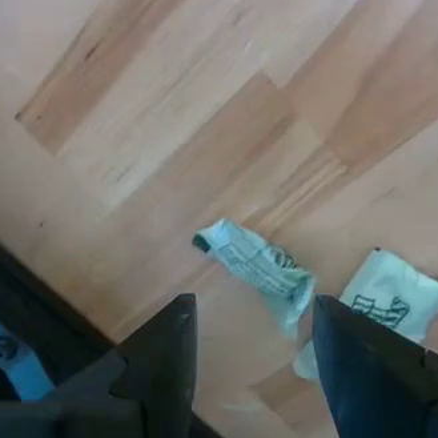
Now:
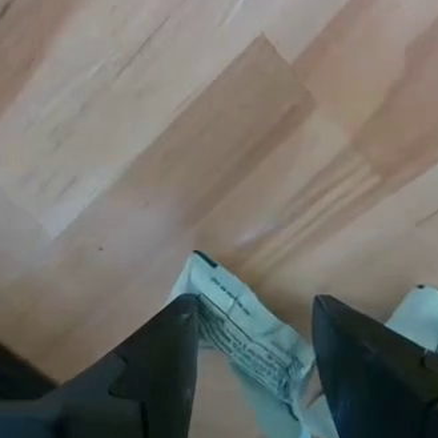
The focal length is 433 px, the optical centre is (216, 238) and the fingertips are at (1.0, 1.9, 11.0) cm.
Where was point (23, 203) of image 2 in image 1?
[90, 186]
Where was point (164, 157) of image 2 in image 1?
[192, 153]
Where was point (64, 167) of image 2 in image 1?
[121, 160]
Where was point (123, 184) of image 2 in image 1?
[163, 173]
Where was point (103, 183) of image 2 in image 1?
[148, 172]
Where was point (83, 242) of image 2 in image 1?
[132, 215]
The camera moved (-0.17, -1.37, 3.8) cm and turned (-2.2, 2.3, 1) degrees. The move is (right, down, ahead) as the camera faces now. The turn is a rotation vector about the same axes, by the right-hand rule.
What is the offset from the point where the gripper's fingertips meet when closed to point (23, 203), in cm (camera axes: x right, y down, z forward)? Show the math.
Match in image 1: (90, 186)
Lens distortion: small
With the camera's turn undone = (90, 186) rotated by (2.2, -2.3, -1) degrees = (69, 171)
Shift in x = 69 - 23 = 46 px
Pixels from centre = 69 - 216 = -147 px
Depth = (focal length * move right - pixels from centre * move ahead) / shift = (433 * (-0.17) - (-147) * 3.8) / 46 = (-73.61 - (-558.6)) / 46 = 484.99 / 46 = 10.5 cm
Right of the camera = (x - centre x) * depth / focal length = (23 - 216) * 10.5 / 433 = -4.7 cm
Down from the camera = (y - centre y) * depth / focal length = (203 - 238) * 10.5 / 433 = -0.8 cm
Offset = (right, down, depth) - fingertips = (-4.7, -0.8, 10.5) - (1.0, 1.9, 11.0) = (-5.7, -2.7, -0.5) cm
Between the fingers? no
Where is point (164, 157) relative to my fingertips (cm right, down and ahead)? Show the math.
Match in image 1: (192, 153)
Lens distortion: small
With the camera's turn undone = (192, 153) rotated by (2.2, -2.3, -1) degrees = (173, 136)
Shift in y = 136 - 157 = -21 px
Pixels from centre = 136 - 238 = -102 px
Depth = (focal length * move down - pixels from centre * move ahead) / shift = (433 * (-1.37) - (-102) * 3.8) / (-21) = (-593.21 - (-387.6)) / (-21) = -205.61 / (-21) = 9.8 cm
Right of the camera = (x - centre x) * depth / focal length = (164 - 216) * 9.8 / 433 = -1.2 cm
Down from the camera = (y - centre y) * depth / focal length = (157 - 238) * 9.8 / 433 = -1.8 cm
Offset = (right, down, depth) - fingertips = (-1.2, -1.8, 9.8) - (1.0, 1.9, 11.0) = (-2.2, -3.7, -1.2) cm
Between the fingers? no
